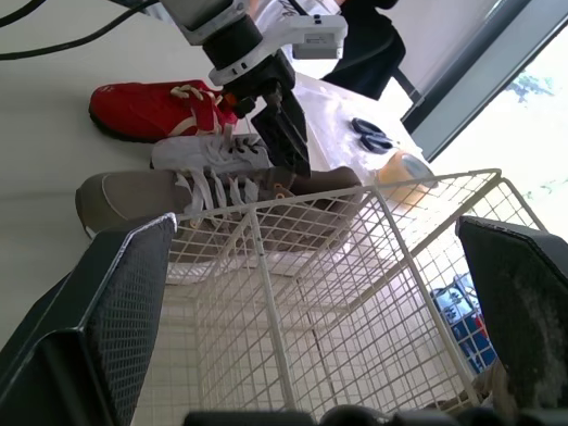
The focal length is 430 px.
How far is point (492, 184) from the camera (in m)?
0.30
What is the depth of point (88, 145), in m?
0.43
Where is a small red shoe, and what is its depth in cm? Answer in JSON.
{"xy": [134, 112], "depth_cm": 44.2}
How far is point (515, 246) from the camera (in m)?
0.08
